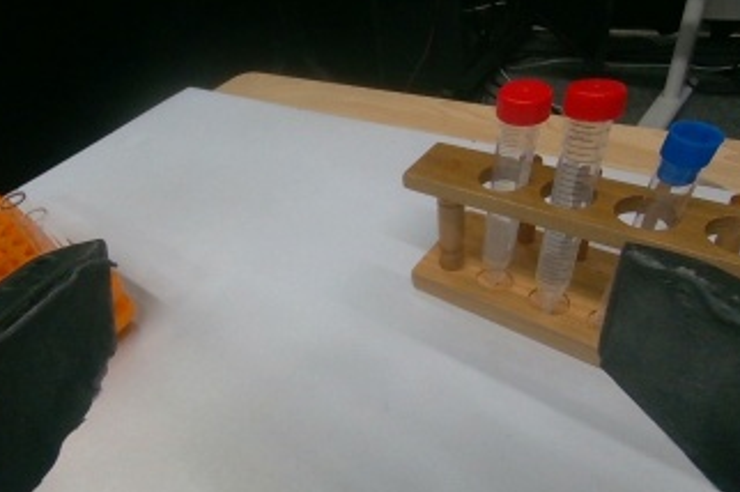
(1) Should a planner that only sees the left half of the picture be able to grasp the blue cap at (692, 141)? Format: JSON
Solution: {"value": "no"}
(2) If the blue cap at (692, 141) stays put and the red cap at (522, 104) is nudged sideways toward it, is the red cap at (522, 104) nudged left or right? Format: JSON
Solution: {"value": "right"}
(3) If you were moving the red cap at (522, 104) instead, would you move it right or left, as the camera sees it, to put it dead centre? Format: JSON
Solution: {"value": "left"}
